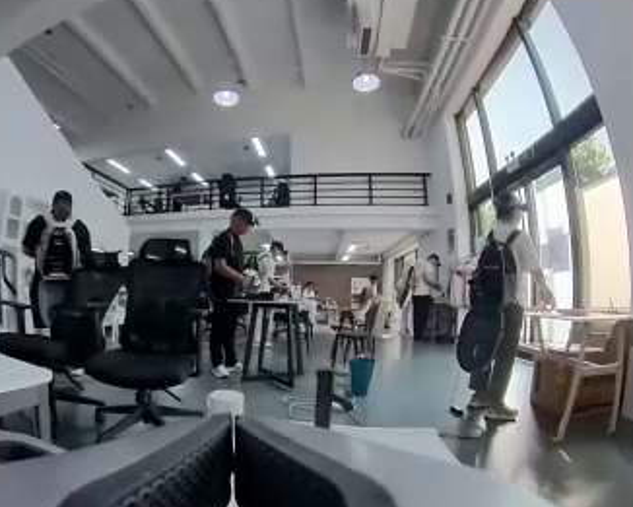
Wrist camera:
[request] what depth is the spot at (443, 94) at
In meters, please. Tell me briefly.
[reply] The spot at (443, 94) is at a depth of 5.8 metres.
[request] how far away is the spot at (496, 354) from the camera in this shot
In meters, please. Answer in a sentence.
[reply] From the lens, the spot at (496, 354) is about 2.0 metres away.
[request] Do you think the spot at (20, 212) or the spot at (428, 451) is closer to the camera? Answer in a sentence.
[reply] Of the spot at (20, 212) and the spot at (428, 451), the camera is closer to the spot at (428, 451).
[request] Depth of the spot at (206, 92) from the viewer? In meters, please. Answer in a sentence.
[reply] The range from the camera to the spot at (206, 92) is 7.3 metres.
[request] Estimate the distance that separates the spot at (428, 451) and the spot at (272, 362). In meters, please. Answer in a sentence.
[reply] The distance of the spot at (428, 451) from the spot at (272, 362) is about 2.9 metres.
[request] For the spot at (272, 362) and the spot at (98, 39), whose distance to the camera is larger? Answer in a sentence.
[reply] Comparing the spot at (272, 362) with the spot at (98, 39), the object at greater depth is the spot at (98, 39).
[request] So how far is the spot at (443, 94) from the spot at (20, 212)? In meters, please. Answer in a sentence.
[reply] The segment joining the spot at (443, 94) and the spot at (20, 212) has a length of 7.7 metres.
